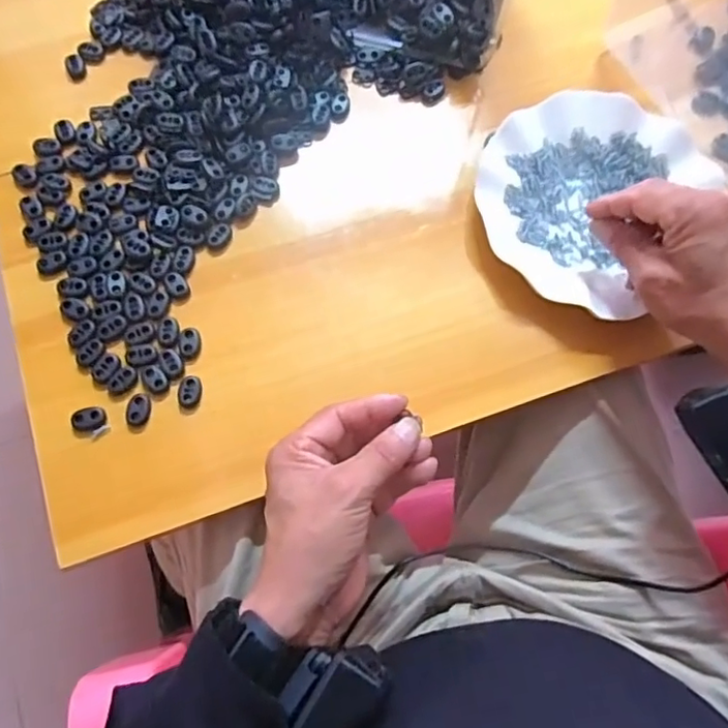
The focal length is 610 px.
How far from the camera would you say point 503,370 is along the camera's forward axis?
436 millimetres

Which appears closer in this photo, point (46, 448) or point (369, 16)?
point (46, 448)

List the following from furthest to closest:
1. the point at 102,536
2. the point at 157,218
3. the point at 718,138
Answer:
the point at 718,138, the point at 157,218, the point at 102,536

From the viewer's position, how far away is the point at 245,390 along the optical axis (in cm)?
41.5

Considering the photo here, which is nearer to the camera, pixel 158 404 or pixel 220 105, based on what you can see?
pixel 158 404

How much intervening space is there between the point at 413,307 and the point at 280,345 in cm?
9.8

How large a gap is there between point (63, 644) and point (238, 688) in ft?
2.190

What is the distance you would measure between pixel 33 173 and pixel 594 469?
0.474 meters

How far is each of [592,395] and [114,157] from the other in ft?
1.324

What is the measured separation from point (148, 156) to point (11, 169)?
102 millimetres

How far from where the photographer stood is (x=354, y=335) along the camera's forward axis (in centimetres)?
43.2

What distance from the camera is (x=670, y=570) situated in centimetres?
42.7

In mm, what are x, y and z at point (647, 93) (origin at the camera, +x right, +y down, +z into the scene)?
(230, -219, 497)

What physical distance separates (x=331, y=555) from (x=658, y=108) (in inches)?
17.23

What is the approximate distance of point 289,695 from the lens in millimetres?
318

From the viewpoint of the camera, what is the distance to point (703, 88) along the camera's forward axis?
523 millimetres

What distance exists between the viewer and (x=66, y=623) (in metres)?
0.847

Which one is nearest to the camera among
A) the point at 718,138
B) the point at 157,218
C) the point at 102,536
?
the point at 102,536

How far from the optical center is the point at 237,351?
424 millimetres

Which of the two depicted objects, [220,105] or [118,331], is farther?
[220,105]

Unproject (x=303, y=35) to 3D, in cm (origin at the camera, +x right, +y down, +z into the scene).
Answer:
(-4.8, -26.1, 48.7)

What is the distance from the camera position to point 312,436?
1.177 ft

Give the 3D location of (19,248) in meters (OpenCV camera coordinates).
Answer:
(-0.250, -0.084, 0.444)
